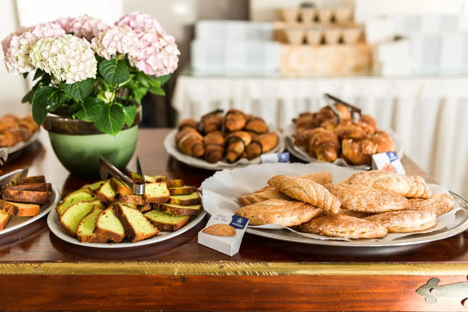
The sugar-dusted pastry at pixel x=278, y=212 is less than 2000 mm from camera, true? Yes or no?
Yes.
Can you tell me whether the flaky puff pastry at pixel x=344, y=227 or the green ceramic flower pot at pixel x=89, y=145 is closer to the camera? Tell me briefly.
The flaky puff pastry.
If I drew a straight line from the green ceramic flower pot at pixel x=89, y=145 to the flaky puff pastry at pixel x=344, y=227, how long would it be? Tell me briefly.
About 584 mm apart.
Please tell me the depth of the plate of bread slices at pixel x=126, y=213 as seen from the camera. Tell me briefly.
It's roughly 1078 mm from the lens.
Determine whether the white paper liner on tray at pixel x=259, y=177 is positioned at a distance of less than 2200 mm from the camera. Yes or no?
Yes.
